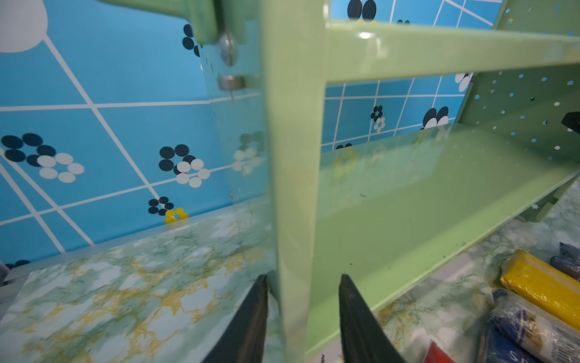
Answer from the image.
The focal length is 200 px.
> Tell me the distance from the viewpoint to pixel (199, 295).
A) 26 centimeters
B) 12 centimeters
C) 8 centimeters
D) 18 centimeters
A)
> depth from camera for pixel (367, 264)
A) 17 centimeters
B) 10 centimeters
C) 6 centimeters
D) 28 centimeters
A)
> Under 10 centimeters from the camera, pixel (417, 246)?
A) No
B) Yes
A)
